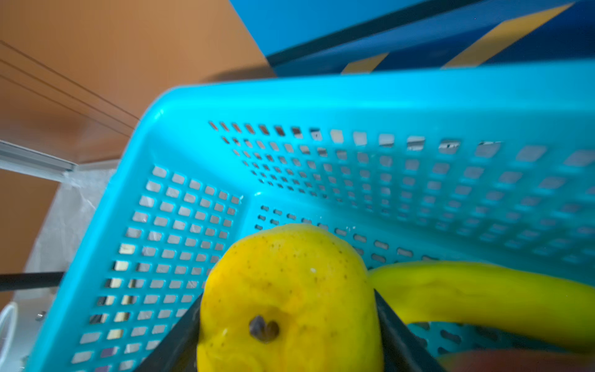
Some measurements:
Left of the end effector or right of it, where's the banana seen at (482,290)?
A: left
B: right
B

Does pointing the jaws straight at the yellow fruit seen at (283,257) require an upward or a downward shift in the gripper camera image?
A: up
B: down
A

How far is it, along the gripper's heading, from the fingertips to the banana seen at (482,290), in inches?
0.2 inches.

